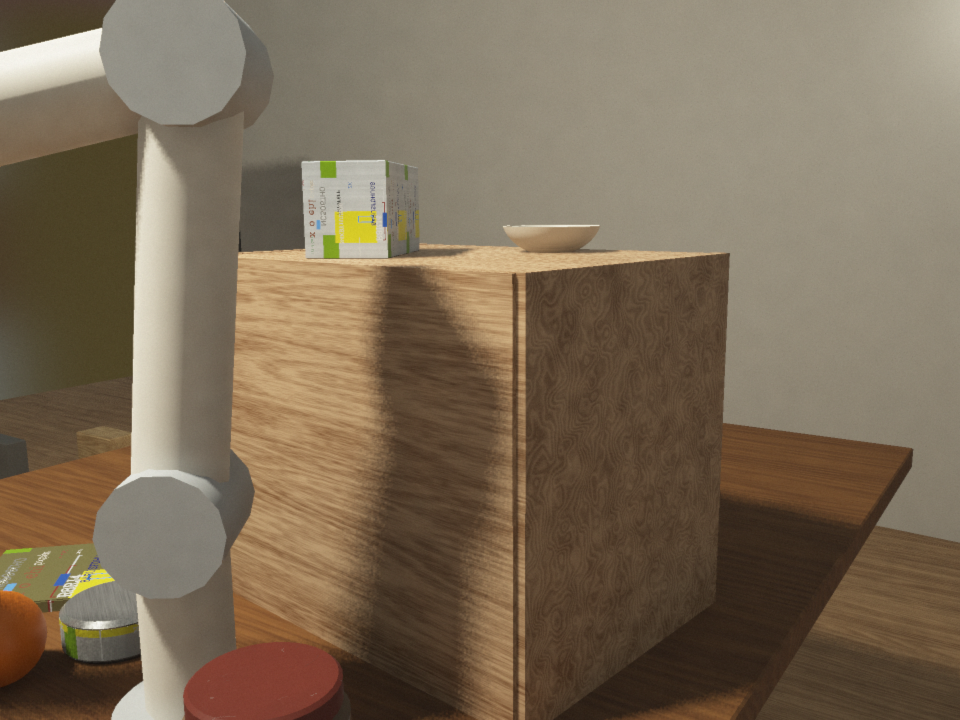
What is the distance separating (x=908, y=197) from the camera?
259.9 centimetres

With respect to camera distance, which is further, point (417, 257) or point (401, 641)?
point (417, 257)

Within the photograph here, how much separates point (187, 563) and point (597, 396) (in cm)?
27.7

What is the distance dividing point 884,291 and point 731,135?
71.8 centimetres

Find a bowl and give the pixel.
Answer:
(551, 237)

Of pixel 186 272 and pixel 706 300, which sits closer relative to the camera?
pixel 186 272

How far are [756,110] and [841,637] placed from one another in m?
1.679

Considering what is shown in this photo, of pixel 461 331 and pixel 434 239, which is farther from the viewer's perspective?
pixel 434 239

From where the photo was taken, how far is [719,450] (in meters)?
0.727

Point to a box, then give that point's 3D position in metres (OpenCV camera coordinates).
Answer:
(360, 209), at (-0.092, -0.116, 0.664)

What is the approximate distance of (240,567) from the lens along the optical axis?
0.765m

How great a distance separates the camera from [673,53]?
2.993 meters

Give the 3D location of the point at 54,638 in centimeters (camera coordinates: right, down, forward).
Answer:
(-34.5, 22.6, 69.9)

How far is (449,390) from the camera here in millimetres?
559

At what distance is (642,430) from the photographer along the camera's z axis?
628 mm

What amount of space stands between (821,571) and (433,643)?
41.3cm

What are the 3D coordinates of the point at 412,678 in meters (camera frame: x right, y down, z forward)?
(-0.049, 0.231, 0.624)

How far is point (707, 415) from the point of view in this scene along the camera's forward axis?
2.307 feet

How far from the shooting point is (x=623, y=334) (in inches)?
23.42
